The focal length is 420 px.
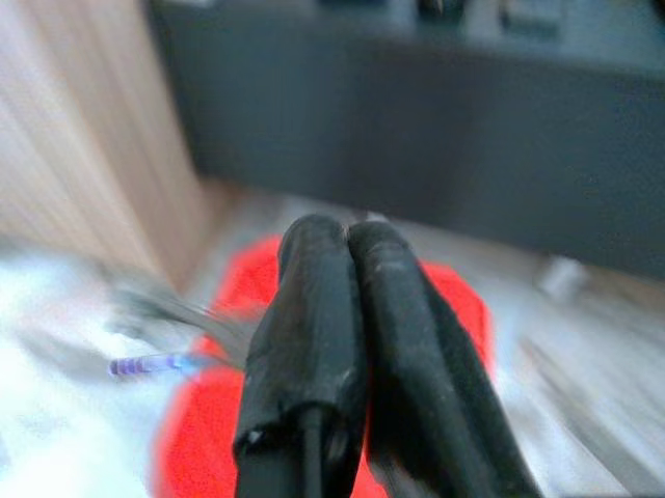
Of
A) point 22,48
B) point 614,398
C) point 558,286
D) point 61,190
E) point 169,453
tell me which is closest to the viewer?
point 169,453

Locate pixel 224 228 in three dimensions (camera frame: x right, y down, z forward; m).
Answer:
(-0.224, -0.024, 0.899)

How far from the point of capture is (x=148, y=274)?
2.588 ft

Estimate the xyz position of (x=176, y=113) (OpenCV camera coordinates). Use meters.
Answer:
(-0.236, -0.195, 0.647)

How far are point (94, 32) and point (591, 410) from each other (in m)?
0.98

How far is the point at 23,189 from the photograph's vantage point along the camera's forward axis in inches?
27.65

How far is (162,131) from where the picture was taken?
2.059 feet

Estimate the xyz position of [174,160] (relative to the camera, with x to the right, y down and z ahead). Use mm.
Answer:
(-250, -128, 674)

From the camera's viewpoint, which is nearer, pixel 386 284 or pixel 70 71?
pixel 386 284

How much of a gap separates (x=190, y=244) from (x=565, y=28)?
0.68 metres

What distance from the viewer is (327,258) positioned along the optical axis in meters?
0.07

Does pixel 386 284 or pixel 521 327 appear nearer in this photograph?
pixel 386 284

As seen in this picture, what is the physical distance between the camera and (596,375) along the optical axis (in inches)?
31.97

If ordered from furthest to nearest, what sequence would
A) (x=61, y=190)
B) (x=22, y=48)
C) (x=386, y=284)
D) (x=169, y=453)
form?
(x=61, y=190) > (x=22, y=48) > (x=169, y=453) > (x=386, y=284)

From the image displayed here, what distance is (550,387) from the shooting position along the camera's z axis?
79.6 centimetres

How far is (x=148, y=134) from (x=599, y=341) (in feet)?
3.05

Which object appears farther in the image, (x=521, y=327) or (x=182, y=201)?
(x=521, y=327)

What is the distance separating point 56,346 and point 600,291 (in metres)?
1.16

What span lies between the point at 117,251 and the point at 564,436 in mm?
882

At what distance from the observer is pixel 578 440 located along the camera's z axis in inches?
29.03

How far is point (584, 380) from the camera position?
80.6 cm

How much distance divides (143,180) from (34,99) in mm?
158

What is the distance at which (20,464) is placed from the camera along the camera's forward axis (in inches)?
27.59
